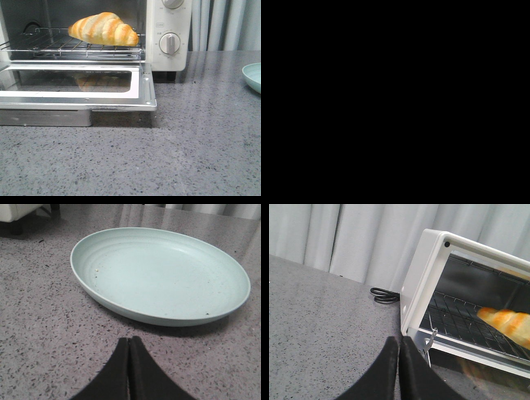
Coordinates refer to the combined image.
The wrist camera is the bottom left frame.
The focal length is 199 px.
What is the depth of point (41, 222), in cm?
36.2
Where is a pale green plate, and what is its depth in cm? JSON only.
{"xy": [159, 273], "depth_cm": 25.9}
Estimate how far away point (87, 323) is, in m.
0.182
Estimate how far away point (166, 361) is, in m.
0.160
